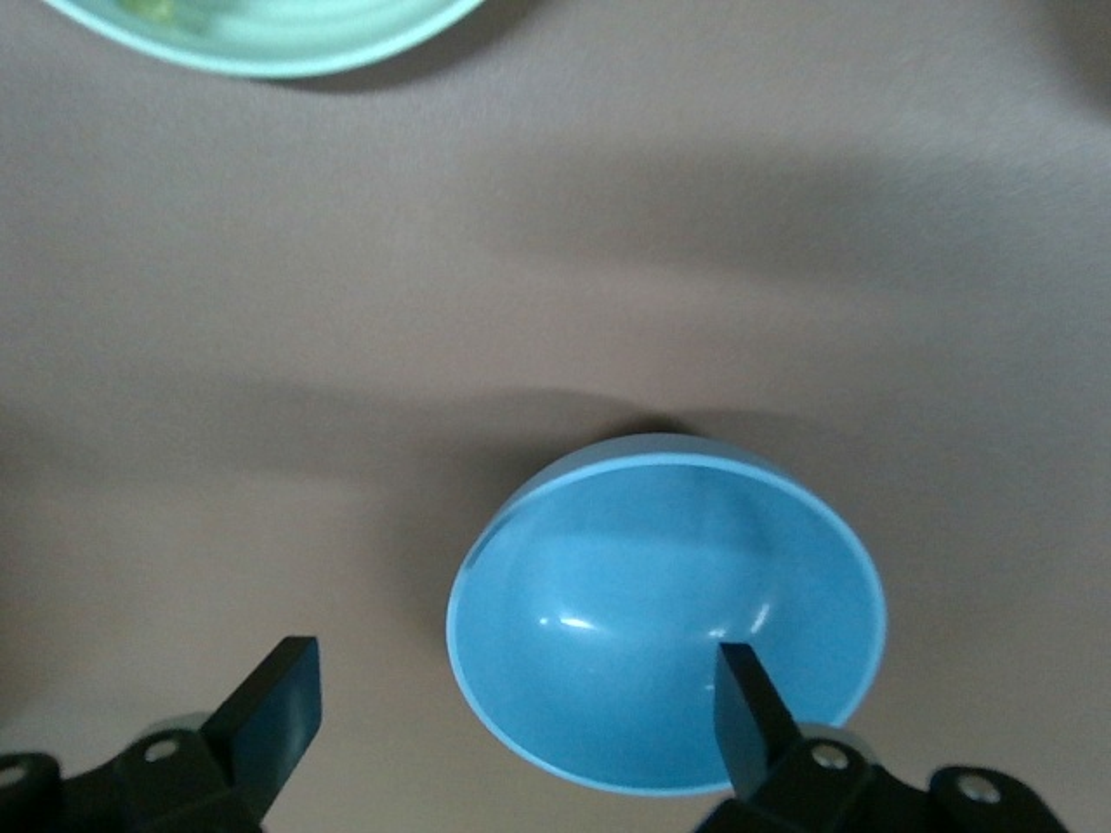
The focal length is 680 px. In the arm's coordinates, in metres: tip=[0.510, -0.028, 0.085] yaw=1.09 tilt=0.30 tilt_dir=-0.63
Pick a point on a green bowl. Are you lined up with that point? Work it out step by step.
Green bowl: pixel (261, 39)
Spot straight below the gripper: (541, 514)
Gap right in the picture ≈ -0.071 m
Gap up in the picture ≈ 0.150 m
Picture right, in the arm's axes = (cos(yaw), sin(yaw)) = (cos(1.09), sin(1.09)) = (0.462, 0.887)
Picture up, in the arm's axes = (-sin(yaw), cos(yaw)) = (-0.887, 0.462)
Move = gap right × picture right + gap up × picture up = -0.071 × (0.462, 0.887) + 0.150 × (-0.887, 0.462) = (-0.166, 0.006) m
New position = tip + move = (0.510, -0.028) + (-0.166, 0.006) = (0.344, -0.022) m
Distance to move = √((-0.166)² + 0.006²) = 0.166 m
Lined up (within 0.02 m)? 0.166 ≥ 0.02, so no
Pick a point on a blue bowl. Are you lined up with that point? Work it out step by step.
Blue bowl: pixel (653, 547)
Spot straight below the gripper: (541, 514)
Gap right in the picture ≈ 0.040 m
Gap up in the picture ≈ -0.019 m
Picture right, in the arm's axes = (cos(yaw), sin(yaw)) = (cos(1.09), sin(1.09)) = (0.462, 0.887)
Picture up, in the arm's axes = (-sin(yaw), cos(yaw)) = (-0.887, 0.462)
Move = gap right × picture right + gap up × picture up = 0.040 × (0.462, 0.887) + (-0.019) × (-0.887, 0.462) = (0.035, 0.027) m
New position = tip + move = (0.510, -0.028) + (0.035, 0.027) = (0.545, -0.001) m
Distance to move = √(0.035² + 0.027²) = 0.044 m
Lined up (within 0.02 m)? 0.044 ≥ 0.02, so no
